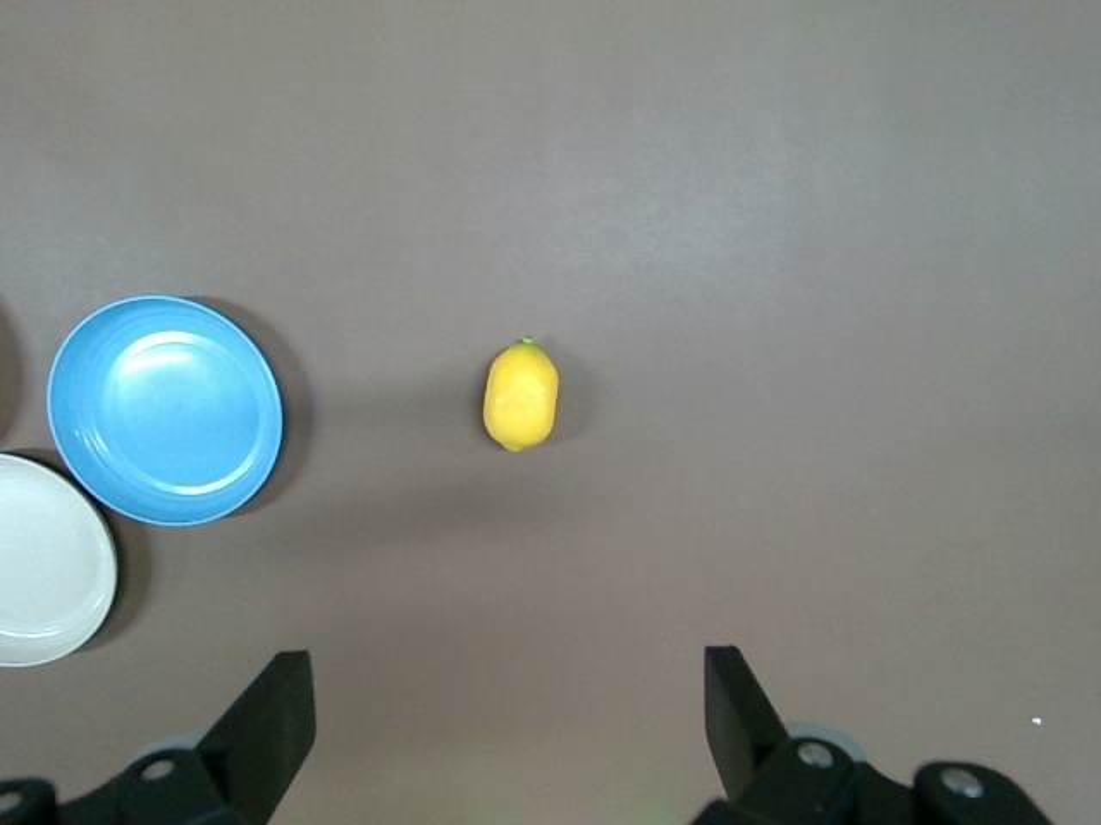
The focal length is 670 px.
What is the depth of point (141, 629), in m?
0.613
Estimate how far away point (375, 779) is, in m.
0.639
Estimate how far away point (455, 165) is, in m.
0.541
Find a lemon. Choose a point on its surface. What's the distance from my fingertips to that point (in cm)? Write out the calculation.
Where the fingertips would meet: at (510, 657), depth ≈ 16.4 cm
Lemon: at (518, 396), depth ≈ 51.3 cm
Ahead = object depth - fingertip depth = 51.3 - 16.4 = 34.9 cm
Right of the fingertips ≈ -1.7 cm
Down from the fingertips ≈ -7.4 cm
Straight-line distance = √(ahead² + right² + down²) = √(34.9² + (-1.7)² + (-7.4)²) = 35.7 cm
